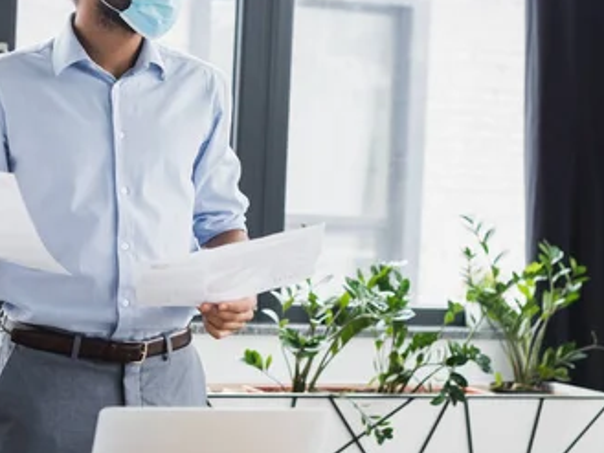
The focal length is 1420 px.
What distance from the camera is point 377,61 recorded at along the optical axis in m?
3.80

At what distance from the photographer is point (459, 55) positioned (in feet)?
12.8

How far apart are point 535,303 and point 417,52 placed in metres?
0.78

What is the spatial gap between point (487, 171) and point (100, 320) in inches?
76.9

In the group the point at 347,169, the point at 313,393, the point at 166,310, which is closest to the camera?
the point at 166,310

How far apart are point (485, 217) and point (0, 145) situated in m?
1.97

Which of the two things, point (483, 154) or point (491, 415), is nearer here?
point (491, 415)

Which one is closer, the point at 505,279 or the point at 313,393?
the point at 313,393

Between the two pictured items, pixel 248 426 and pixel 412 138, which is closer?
pixel 248 426

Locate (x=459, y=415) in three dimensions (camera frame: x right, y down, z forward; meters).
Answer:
(0.36, 0.43, 3.29)

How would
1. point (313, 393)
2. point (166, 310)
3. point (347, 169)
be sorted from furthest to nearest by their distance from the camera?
point (347, 169) > point (313, 393) > point (166, 310)

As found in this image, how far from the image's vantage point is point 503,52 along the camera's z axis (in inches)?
155

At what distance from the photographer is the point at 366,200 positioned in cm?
378

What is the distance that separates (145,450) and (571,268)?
2.24m

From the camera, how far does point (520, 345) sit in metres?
3.56

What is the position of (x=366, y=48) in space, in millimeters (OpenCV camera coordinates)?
(171, -475, 3782)

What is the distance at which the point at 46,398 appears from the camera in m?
2.14

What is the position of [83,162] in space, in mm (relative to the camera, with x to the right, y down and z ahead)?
(-345, -101, 2220)

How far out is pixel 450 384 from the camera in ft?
10.6

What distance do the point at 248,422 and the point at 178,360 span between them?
0.74 meters

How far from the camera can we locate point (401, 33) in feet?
12.6

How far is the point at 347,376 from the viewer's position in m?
3.56

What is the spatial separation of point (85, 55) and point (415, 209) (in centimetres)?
172
